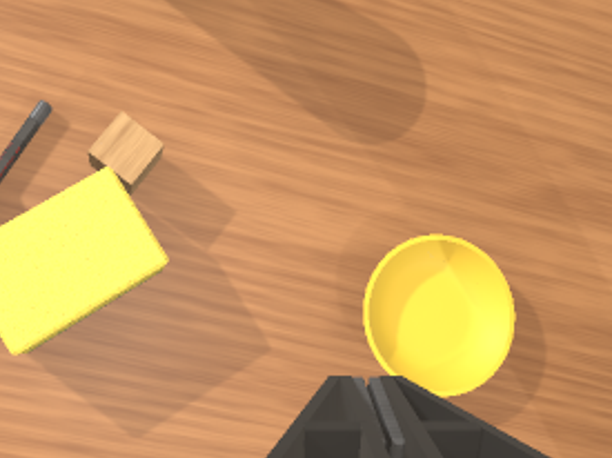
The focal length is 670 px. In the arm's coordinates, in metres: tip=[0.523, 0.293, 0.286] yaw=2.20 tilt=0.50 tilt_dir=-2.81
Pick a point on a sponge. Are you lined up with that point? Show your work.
Sponge: at (61, 261)
Spot straight below the gripper: (188, 363)
Gap right in the image: about -0.065 m
Gap up in the image: about 0.051 m
Image right, in the arm's axes = (cos(yaw), sin(yaw)) = (cos(2.20), sin(2.20)) = (-0.589, 0.808)
Image up, in the arm's axes = (-sin(yaw), cos(yaw)) = (-0.808, -0.589)
Move = gap right * image right + gap up * image up = -0.065 * (-0.589, 0.808) + 0.051 * (-0.808, -0.589) = (-0.003, -0.083) m
Target = tip + move = (0.523, 0.293) + (-0.003, -0.083) = (0.520, 0.210) m
Distance to move = sqrt((-0.003)^2 + (-0.083)^2) = 0.083 m
Lined up (within 0.02 m)? 0.083 >= 0.02, so no
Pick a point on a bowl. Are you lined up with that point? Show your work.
Bowl: at (439, 314)
Spot straight below the gripper: (188, 363)
Gap right in the image: about 0.148 m
Gap up in the image: about 0.028 m
Image right, in the arm's axes = (cos(yaw), sin(yaw)) = (cos(2.20), sin(2.20)) = (-0.589, 0.808)
Image up, in the arm's axes = (-sin(yaw), cos(yaw)) = (-0.808, -0.589)
Move = gap right * image right + gap up * image up = 0.148 * (-0.589, 0.808) + 0.028 * (-0.808, -0.589) = (-0.110, 0.103) m
Target = tip + move = (0.523, 0.293) + (-0.110, 0.103) = (0.413, 0.396) m
Distance to move = sqrt((-0.110)^2 + 0.103^2) = 0.151 m
Lined up (within 0.02 m)? 0.151 >= 0.02, so no
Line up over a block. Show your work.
Block: at (125, 152)
Spot straight below the gripper: (188, 363)
Gap right in the image: about -0.036 m
Gap up in the image: about 0.110 m
Image right, in the arm's axes = (cos(yaw), sin(yaw)) = (cos(2.20), sin(2.20)) = (-0.589, 0.808)
Image up, in the arm's axes = (-sin(yaw), cos(yaw)) = (-0.808, -0.589)
Move = gap right * image right + gap up * image up = -0.036 * (-0.589, 0.808) + 0.110 * (-0.808, -0.589) = (-0.068, -0.094) m
Target = tip + move = (0.523, 0.293) + (-0.068, -0.094) = (0.455, 0.199) m
Distance to move = sqrt((-0.068)^2 + (-0.094)^2) = 0.116 m
Lined up before moving (within 0.02 m)? 0.116 >= 0.02, so no
